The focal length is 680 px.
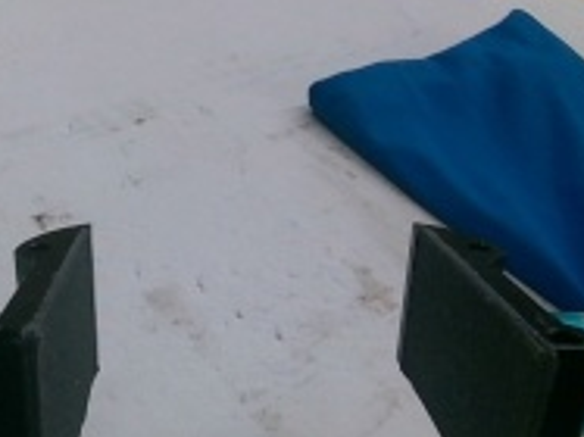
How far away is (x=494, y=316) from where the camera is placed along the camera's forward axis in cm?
8.8

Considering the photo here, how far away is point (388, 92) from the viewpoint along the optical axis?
0.33 m

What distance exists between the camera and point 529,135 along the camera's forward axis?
34.9 cm

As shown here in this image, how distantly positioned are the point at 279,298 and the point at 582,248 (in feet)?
0.46

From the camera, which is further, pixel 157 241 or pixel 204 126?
pixel 204 126

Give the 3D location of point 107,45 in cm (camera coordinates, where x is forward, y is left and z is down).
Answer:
(32.4, 8.9, -8.4)

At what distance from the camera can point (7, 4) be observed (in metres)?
0.33

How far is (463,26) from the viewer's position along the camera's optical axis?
465 mm

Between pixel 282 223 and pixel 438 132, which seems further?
pixel 438 132

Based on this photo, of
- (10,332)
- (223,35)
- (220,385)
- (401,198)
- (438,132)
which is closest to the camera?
(10,332)

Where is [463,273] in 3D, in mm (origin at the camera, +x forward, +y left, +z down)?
(97, -23, 8)

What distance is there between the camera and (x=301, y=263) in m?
0.24

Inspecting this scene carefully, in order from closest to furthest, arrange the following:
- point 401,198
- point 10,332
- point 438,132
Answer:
point 10,332 → point 401,198 → point 438,132

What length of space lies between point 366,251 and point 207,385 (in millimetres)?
92

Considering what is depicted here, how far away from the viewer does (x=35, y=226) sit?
21.8 centimetres

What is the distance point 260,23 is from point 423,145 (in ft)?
0.43

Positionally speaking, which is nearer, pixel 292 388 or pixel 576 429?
pixel 576 429

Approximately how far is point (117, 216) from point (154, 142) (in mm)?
51

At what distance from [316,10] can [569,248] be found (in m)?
0.21

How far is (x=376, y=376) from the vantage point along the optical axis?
213 mm

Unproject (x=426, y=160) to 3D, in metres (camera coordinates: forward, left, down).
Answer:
(0.303, -0.056, -0.024)

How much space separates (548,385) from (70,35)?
29.9 cm

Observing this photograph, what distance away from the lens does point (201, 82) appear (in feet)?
1.05
